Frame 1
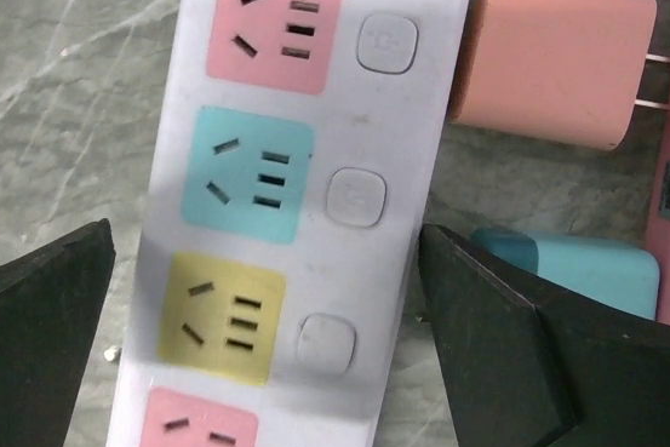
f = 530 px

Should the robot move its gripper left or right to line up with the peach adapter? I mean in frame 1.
right
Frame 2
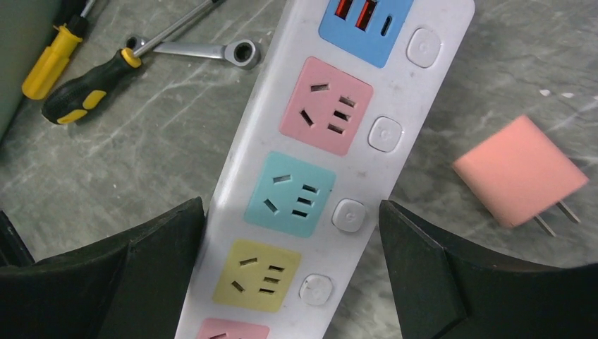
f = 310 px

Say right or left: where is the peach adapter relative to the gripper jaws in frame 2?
right
